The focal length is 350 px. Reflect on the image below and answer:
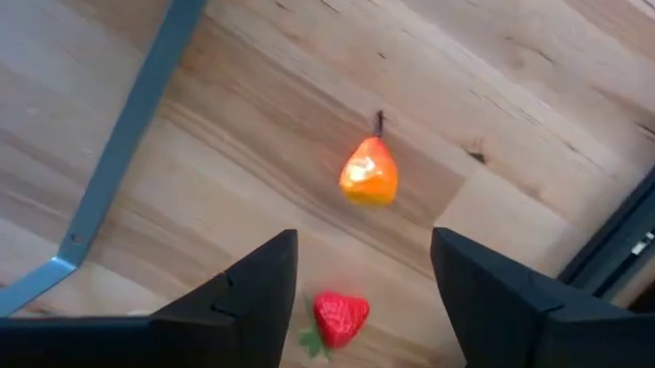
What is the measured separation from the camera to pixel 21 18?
0.588ft

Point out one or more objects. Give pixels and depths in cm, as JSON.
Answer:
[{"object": "strawberry", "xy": [340, 316], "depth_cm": 20.1}, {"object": "orange pear-shaped fruit", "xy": [369, 173], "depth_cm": 17.4}]

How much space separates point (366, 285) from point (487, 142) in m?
0.113

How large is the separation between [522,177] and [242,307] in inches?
7.39

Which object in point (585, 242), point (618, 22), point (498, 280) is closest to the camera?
point (498, 280)

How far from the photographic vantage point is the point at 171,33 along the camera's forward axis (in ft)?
0.585

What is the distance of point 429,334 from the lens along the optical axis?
229mm

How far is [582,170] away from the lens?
19.3cm

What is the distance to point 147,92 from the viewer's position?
7.38 inches

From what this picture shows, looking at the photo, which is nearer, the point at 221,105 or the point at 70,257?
the point at 221,105

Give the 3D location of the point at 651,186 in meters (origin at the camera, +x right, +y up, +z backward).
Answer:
(0.185, -0.001, -0.189)

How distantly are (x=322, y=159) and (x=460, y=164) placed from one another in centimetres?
7.9

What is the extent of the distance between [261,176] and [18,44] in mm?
142

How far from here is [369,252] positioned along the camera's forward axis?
213mm

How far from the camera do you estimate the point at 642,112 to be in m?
0.182

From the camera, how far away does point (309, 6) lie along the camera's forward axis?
0.568 feet

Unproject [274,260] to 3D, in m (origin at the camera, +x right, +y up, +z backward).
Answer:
(-0.012, -0.018, -0.080)

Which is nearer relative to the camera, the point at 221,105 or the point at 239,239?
the point at 221,105
